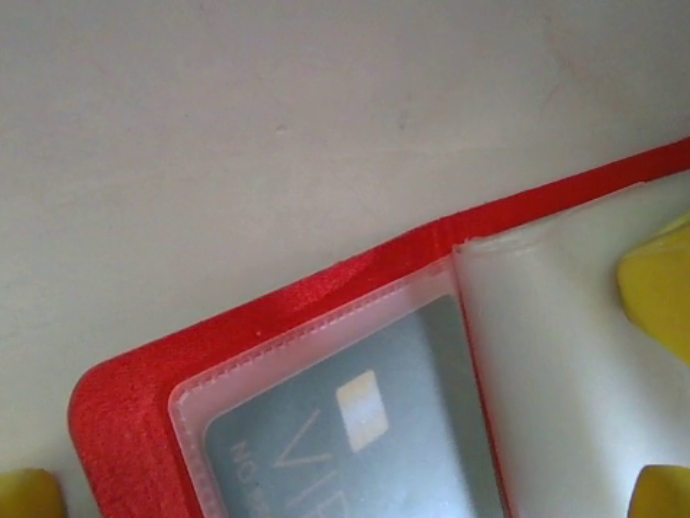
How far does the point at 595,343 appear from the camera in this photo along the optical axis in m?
0.121

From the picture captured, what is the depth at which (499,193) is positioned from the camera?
0.119 meters

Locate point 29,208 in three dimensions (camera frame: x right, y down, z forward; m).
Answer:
(-0.050, -0.008, 0.090)

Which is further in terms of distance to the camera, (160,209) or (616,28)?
(616,28)

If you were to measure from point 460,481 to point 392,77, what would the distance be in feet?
0.264

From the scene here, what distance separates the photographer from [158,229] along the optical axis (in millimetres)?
97

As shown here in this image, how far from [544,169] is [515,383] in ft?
0.150

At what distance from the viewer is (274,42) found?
10.2 cm

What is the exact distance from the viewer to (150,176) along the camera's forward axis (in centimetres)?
9.6

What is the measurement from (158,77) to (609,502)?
12.6 centimetres

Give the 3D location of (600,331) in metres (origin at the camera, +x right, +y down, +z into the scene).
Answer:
(0.055, 0.016, 0.121)

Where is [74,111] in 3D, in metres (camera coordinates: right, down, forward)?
(-0.044, -0.024, 0.092)

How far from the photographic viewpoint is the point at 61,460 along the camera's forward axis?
0.093m

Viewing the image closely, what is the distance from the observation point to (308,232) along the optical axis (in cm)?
10.6

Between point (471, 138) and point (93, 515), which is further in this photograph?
point (471, 138)

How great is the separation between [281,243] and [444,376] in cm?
4.1

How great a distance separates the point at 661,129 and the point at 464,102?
5.2 centimetres

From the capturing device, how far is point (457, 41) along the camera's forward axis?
11.5 centimetres

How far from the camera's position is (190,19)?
9.7 cm

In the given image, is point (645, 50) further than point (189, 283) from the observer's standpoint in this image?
Yes

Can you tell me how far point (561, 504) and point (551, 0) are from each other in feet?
0.349
